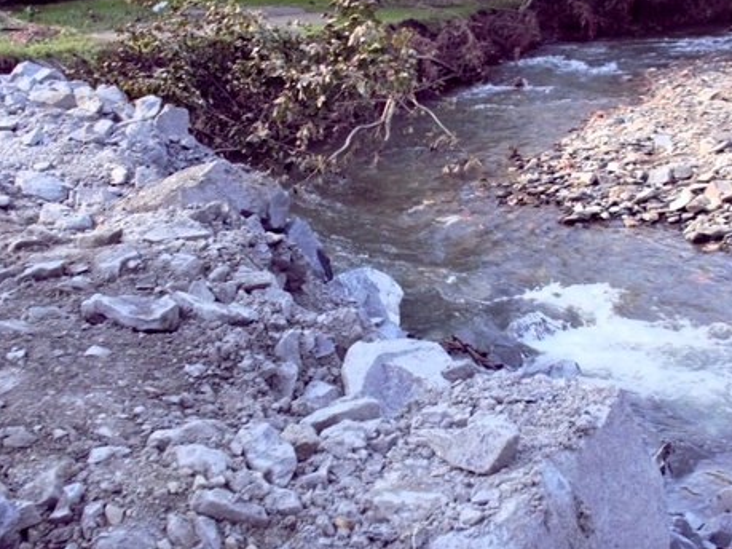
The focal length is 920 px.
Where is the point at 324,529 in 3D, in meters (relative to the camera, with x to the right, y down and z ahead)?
(-0.13, 0.79, 2.91)

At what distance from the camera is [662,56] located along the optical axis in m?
19.8

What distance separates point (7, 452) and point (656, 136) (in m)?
10.5

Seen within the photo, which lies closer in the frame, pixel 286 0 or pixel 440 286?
pixel 440 286

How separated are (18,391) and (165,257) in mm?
1594

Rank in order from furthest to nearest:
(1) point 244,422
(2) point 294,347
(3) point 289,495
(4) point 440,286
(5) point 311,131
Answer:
(5) point 311,131, (4) point 440,286, (2) point 294,347, (1) point 244,422, (3) point 289,495

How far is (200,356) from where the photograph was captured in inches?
157

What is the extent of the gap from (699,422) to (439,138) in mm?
7894

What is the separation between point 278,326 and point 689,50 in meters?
18.5

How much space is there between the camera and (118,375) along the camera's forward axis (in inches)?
146

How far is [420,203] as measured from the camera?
35.6ft

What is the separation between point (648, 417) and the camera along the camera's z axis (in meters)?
5.94

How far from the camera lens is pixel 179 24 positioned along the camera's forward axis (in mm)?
11224

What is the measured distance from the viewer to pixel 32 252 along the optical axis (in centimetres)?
519

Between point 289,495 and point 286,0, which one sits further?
point 286,0

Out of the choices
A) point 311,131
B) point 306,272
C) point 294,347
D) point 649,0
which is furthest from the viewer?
point 649,0

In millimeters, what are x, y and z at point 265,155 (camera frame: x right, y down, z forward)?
(-1154, -1374, 10731)

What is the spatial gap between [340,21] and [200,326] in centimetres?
683

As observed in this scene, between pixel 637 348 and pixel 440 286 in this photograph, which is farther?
pixel 440 286

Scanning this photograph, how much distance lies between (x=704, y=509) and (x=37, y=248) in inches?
153

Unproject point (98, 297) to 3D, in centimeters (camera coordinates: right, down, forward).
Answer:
(-119, 10, 422)

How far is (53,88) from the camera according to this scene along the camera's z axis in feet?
29.8

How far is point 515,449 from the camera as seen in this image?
300cm
